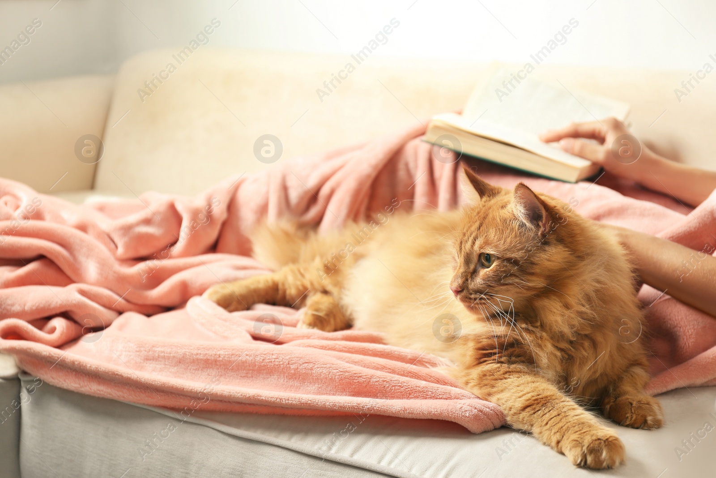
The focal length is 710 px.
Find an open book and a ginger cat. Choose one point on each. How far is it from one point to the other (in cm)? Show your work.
Open book: pixel (521, 124), depth ≈ 91.0 cm
Ginger cat: pixel (483, 307), depth ≈ 62.3 cm
Difference in the image plane ≈ 22.9 cm
Depth difference = 91.0 - 62.3 = 28.7 cm
Straight-line distance = √(difference in the image plane² + depth difference²) = √(22.9² + 28.7²) = 36.7 cm
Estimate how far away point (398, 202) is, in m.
0.916
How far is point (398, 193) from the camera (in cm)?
92.0
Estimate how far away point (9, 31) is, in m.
1.258
